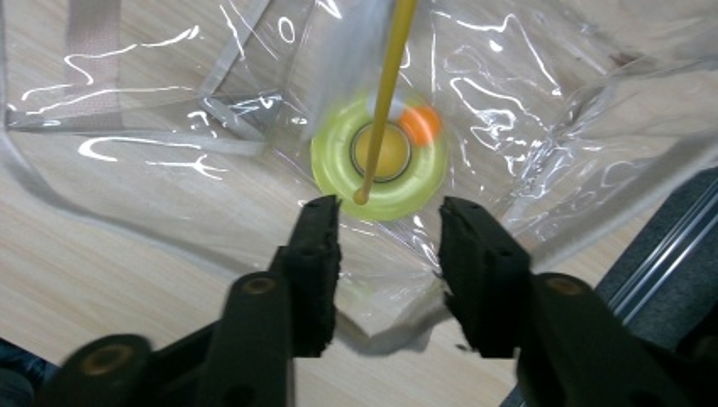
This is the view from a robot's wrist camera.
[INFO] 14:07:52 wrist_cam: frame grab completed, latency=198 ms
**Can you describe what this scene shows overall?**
A black two-fingered gripper is positioned over a clear plastic bag or pouch with grey edging, resting on a pale wood-grain surface. A round yellow-green object with an orange patch sits in the middle of the view, with a thin yellow stick in front of it. Some dark fabric is visible at the right edge.

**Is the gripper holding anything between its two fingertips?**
No, the fingertips are open and nothing appears to be gripped between them.

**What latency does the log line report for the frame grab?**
The log line reports a latency of 198 ms.

**How far is pixel 77,78 from the bag at 170,109 in centimetres?**
It's about 6.8 centimeters.

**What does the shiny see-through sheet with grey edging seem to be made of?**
It seems to be made of clear, flexible plastic.

**From this vantage point, how far off is pixel 456,90 in centimetres?**
Depth: 27.4 centimeters.

